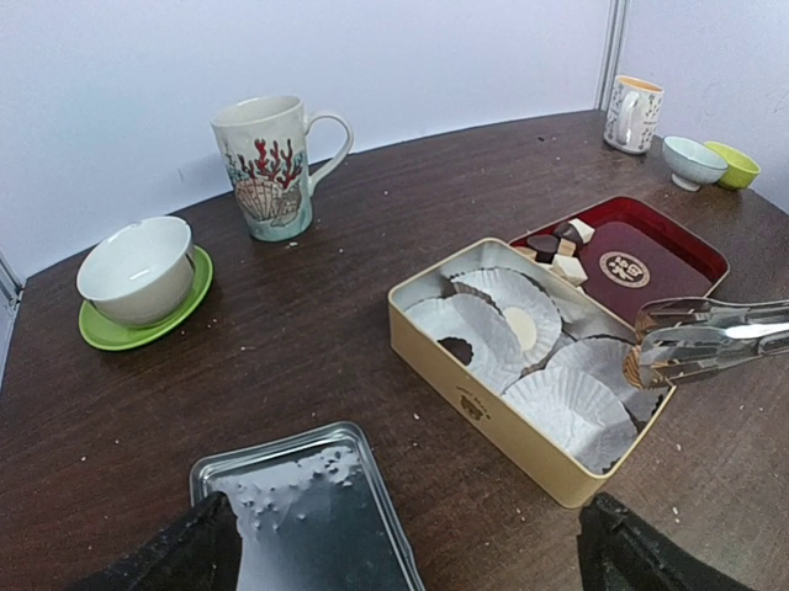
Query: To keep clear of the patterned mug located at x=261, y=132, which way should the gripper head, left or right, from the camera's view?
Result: right
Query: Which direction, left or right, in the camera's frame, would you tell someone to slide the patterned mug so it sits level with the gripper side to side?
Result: right
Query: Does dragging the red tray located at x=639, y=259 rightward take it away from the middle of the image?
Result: yes
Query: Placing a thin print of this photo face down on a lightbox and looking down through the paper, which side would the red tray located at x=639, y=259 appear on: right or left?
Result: left
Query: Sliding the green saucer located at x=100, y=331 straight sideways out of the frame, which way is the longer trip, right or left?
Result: right
